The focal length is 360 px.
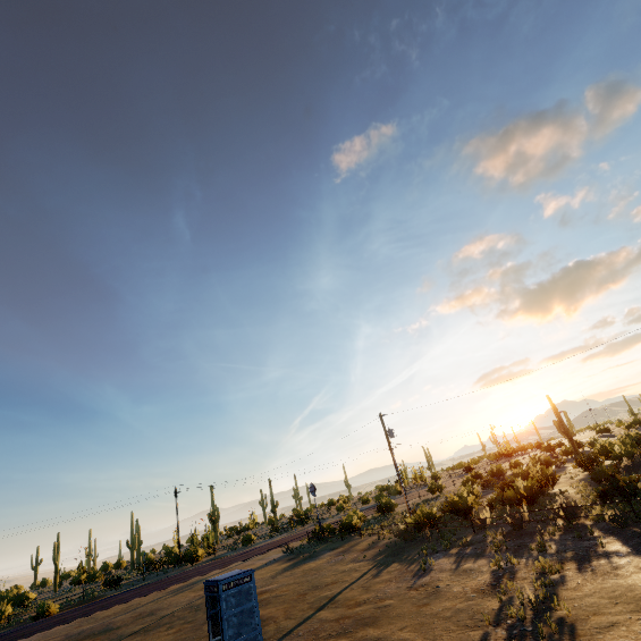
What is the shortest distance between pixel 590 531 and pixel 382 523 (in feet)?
62.6

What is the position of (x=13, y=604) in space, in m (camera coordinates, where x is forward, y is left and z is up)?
(40.39, 35.58, -33.13)

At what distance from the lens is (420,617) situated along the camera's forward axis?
35.4ft

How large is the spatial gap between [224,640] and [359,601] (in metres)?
7.27

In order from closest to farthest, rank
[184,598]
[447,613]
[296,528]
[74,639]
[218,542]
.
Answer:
[447,613]
[74,639]
[184,598]
[296,528]
[218,542]

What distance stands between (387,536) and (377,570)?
30.4 ft

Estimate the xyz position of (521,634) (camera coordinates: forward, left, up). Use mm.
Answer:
(8324, -4768, -7532)

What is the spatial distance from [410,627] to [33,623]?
109ft

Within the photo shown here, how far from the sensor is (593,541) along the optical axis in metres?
13.6

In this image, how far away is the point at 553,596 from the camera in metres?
9.93

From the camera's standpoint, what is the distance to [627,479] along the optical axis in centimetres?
1812

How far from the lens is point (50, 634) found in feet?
69.1

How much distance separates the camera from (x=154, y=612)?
2031 centimetres

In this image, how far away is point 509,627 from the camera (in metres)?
8.79

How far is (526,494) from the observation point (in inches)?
902

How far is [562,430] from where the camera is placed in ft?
157

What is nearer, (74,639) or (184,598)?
(74,639)

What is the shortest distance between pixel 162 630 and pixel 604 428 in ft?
302

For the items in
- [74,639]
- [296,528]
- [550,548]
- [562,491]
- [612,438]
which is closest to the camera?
[550,548]

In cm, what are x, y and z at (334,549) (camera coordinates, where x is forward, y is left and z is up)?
(2584, -99, -1697)

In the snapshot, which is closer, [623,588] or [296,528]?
[623,588]

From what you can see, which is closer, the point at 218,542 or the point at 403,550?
the point at 403,550

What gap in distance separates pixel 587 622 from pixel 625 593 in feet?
6.03
